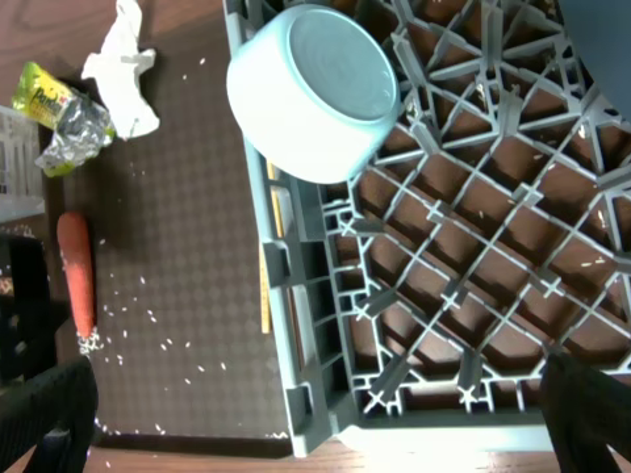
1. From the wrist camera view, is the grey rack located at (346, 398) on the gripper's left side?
no
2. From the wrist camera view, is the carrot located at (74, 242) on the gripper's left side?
yes
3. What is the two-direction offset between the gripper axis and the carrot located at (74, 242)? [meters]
0.265 meters left; 0.123 meters down
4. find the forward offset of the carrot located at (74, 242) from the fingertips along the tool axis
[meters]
0.330 meters
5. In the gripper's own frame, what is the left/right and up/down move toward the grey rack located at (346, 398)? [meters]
0.017 meters right; 0.183 meters down
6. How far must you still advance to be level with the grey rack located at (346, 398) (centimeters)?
17.7 centimeters
